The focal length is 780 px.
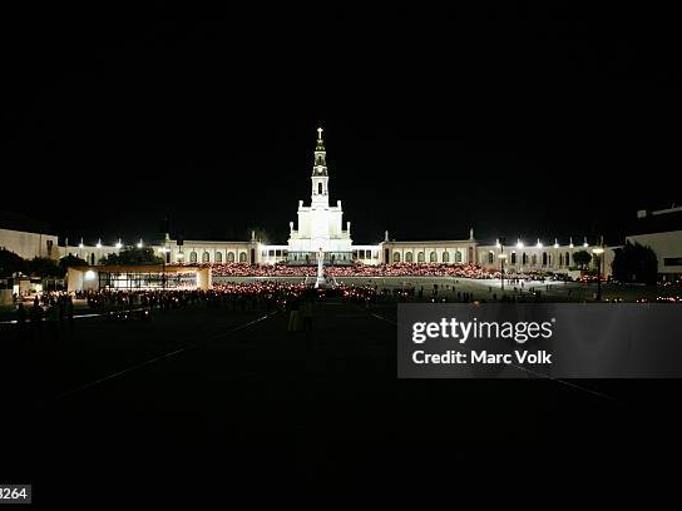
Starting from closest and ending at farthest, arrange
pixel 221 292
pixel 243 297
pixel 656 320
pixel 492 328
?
pixel 492 328 < pixel 656 320 < pixel 243 297 < pixel 221 292

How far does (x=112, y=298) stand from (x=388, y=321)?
2657 cm

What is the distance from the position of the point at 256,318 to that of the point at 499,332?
2380 centimetres

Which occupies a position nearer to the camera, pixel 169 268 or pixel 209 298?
pixel 209 298

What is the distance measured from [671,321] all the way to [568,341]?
11728mm

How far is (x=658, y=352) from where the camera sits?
20.0 meters

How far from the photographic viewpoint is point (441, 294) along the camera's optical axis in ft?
210

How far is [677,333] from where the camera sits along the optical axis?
24485 mm

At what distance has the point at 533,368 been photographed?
694 inches

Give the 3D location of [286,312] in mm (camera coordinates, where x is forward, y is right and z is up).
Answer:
(44331, -3104, -3242)

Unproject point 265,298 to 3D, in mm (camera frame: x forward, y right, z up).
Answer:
(51894, -5055, -2879)

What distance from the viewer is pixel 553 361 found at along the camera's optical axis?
17.9 m

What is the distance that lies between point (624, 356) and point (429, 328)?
15.9 ft

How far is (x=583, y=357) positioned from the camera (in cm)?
1772

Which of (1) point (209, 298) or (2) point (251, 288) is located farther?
(2) point (251, 288)

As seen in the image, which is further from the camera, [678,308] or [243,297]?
[243,297]

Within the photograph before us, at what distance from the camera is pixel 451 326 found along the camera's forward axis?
58.9 feet

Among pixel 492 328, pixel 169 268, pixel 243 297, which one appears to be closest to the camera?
pixel 492 328

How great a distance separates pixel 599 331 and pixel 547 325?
1931mm

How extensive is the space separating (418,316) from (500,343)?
6.38 metres

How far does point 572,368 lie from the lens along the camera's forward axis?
56.9 ft

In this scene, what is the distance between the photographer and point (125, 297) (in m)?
55.2

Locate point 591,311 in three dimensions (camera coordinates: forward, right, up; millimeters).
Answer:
(19022, 6062, -1352)
